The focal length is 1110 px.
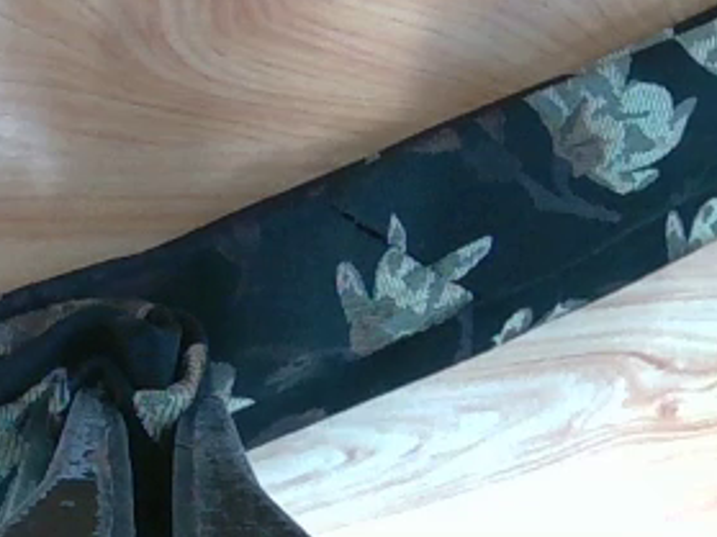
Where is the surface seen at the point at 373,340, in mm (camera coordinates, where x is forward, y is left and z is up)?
(189, -2, -12)

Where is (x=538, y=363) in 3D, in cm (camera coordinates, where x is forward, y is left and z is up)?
(23.0, -3.4, -1.9)

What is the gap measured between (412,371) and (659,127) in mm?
62

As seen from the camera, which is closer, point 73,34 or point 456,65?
point 73,34

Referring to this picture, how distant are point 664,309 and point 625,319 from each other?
12mm

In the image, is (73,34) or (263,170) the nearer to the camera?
(73,34)

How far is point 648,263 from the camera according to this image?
0.228 m

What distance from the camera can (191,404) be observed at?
5.36 inches

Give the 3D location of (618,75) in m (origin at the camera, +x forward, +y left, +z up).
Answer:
(0.203, -0.044, 0.033)

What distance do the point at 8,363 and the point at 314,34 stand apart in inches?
2.64

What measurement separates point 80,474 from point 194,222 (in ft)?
0.223

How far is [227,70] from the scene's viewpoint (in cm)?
16.3

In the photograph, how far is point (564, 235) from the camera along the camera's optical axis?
204mm

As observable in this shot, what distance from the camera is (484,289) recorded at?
19.9cm

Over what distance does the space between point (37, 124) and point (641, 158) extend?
0.110 metres

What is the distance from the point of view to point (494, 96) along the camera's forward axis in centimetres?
19.6

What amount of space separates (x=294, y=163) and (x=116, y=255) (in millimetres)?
32

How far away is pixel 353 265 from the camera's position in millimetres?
181

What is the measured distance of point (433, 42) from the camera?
183 millimetres

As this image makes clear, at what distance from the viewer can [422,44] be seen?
183mm
